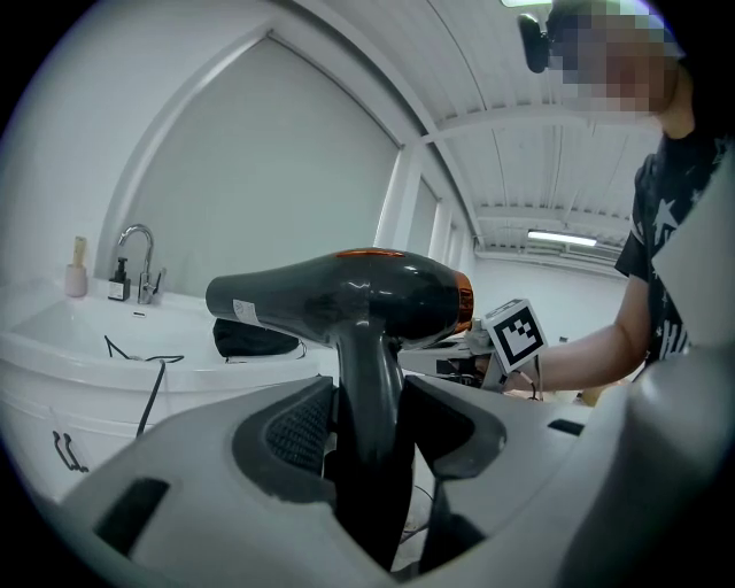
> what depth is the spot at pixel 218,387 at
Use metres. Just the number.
0.26
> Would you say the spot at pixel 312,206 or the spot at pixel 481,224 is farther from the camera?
spot at pixel 481,224
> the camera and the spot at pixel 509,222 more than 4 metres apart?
No
